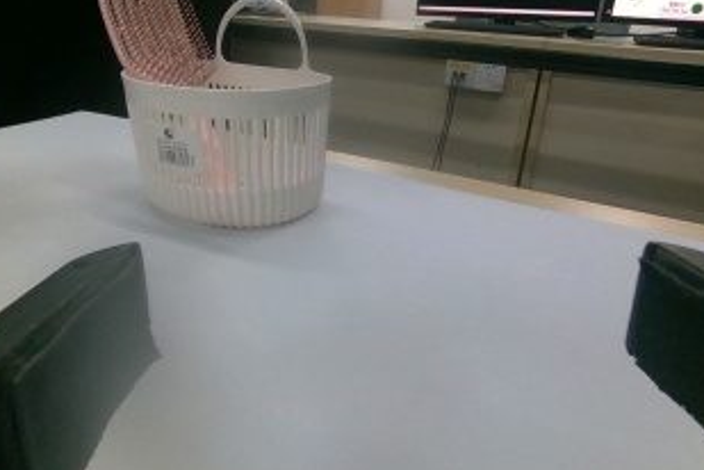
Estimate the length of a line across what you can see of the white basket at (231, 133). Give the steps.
Physical span ≈ 14.6 cm
Edges: (132, 133), (330, 98)
Apparent span = √((330 − 132)² + (133 − 98)²) = 201 px
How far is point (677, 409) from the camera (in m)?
0.22
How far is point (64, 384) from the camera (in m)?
0.06
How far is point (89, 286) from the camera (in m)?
0.07
